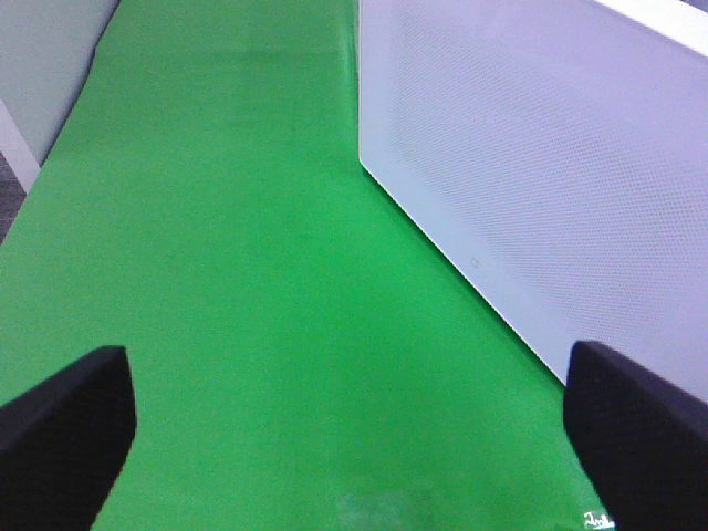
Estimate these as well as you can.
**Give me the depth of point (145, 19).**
789mm

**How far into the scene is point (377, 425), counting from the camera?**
364mm

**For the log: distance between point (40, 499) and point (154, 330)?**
352mm

